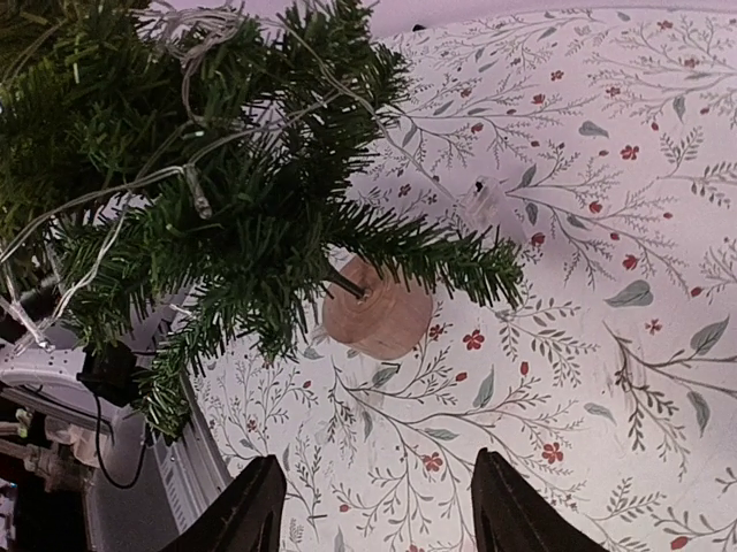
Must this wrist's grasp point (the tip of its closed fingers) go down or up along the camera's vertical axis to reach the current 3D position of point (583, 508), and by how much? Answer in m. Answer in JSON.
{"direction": "down", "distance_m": 0.088}

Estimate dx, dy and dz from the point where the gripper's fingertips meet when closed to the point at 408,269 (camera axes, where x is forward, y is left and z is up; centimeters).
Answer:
(13.0, -2.0, 5.5)

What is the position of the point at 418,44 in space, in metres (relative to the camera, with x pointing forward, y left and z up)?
(0.576, -0.081, 0.384)

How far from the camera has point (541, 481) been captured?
0.206 m

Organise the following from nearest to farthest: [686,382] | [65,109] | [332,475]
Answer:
1. [65,109]
2. [686,382]
3. [332,475]

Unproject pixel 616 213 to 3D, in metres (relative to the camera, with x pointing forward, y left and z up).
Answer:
(0.251, -0.183, 0.045)

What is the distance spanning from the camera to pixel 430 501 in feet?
0.806

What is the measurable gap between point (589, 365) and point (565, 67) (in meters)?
0.313

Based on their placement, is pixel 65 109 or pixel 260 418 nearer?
pixel 65 109

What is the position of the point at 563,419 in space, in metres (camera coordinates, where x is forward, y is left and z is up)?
(0.217, -0.123, -0.092)

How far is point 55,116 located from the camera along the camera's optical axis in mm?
110

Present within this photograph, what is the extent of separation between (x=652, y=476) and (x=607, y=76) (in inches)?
13.68

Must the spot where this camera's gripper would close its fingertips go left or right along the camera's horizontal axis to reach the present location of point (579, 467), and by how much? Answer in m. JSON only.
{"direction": "right", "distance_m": 0.126}

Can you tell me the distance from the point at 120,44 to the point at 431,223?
0.305 m

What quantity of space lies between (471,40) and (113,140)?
519 millimetres

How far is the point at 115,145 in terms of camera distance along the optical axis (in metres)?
0.119

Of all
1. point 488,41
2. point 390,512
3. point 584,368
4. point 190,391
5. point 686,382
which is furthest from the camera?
point 190,391

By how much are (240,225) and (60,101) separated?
9.3cm

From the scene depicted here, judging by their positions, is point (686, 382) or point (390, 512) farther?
point (390, 512)

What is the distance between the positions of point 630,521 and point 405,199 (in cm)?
35.4

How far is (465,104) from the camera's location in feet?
1.381

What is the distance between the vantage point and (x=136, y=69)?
0.124 metres

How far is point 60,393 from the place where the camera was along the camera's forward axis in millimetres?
624

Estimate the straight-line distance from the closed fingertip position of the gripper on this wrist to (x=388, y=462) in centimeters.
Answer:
21.3

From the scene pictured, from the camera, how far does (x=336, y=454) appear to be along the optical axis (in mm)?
317

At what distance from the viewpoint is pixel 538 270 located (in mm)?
277

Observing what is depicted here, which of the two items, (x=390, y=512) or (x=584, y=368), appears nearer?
(x=584, y=368)
